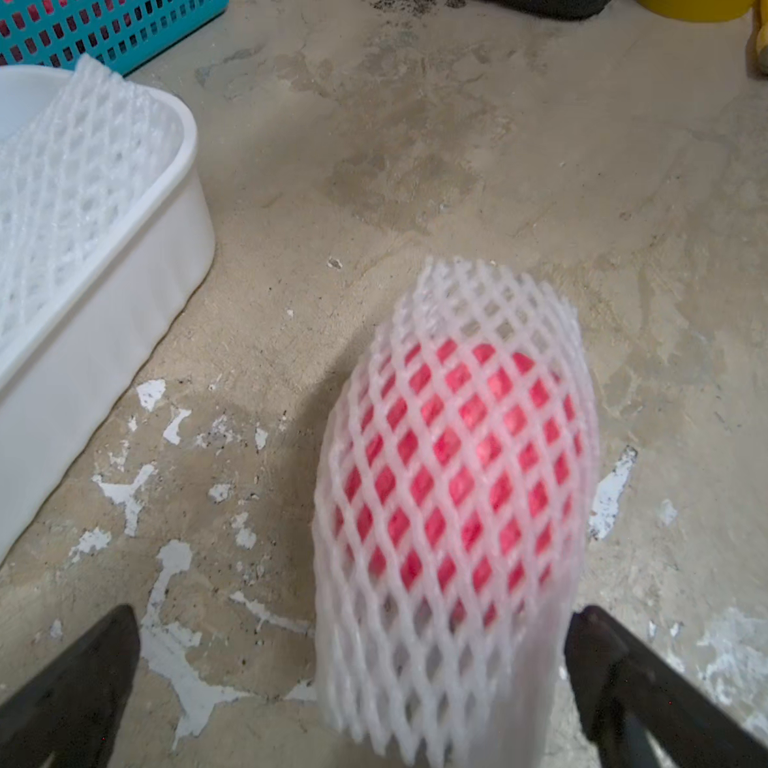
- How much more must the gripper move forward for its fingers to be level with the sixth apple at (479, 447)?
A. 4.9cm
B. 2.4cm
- B
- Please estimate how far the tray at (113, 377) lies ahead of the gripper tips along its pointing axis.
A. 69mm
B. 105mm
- B
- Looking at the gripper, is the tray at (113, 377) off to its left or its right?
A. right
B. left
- B
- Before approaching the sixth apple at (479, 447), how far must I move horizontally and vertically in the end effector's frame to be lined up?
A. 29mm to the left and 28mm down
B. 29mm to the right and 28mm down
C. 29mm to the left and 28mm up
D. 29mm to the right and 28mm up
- D
